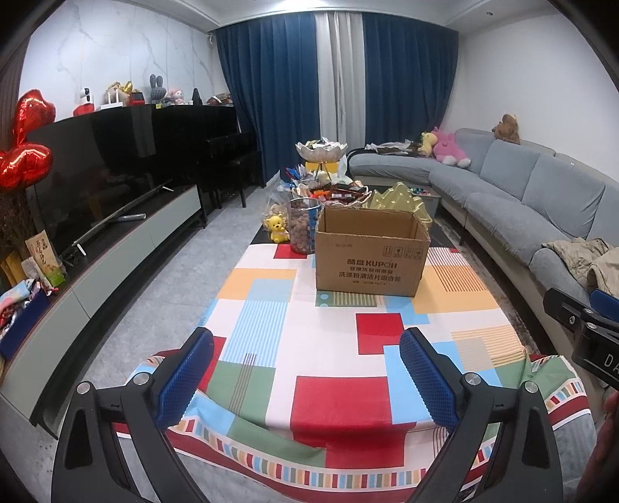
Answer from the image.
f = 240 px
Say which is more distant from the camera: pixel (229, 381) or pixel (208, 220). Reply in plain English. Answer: Looking at pixel (229, 381) and pixel (208, 220), the one further back is pixel (208, 220).
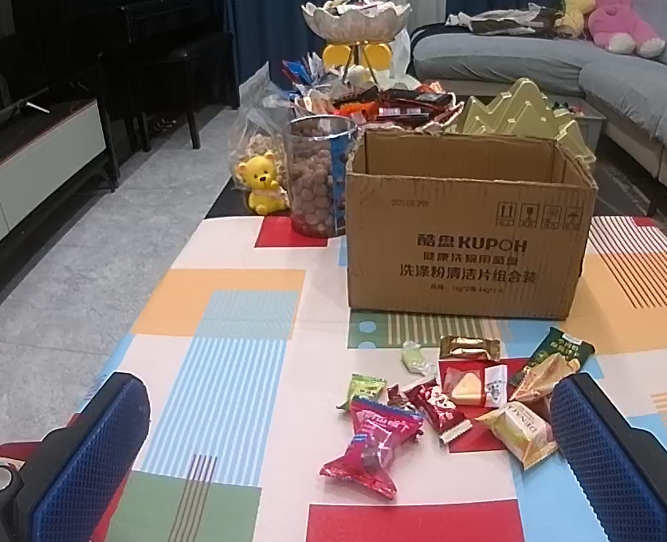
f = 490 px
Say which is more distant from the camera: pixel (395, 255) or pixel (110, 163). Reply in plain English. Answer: Looking at pixel (395, 255) and pixel (110, 163), the one further back is pixel (110, 163).
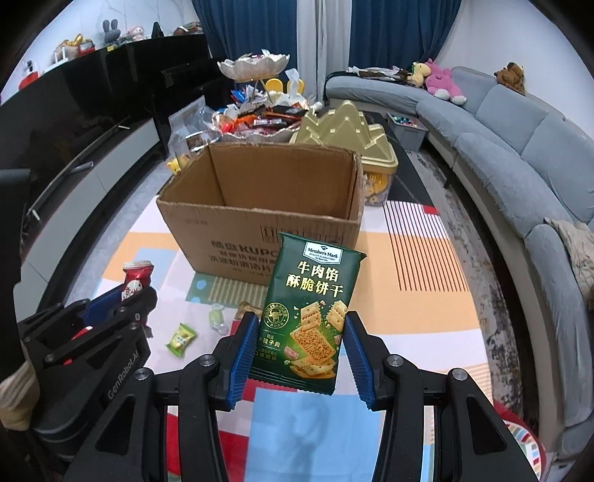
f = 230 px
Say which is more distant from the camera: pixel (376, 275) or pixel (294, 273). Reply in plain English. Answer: Looking at pixel (376, 275) and pixel (294, 273), the one further back is pixel (376, 275).
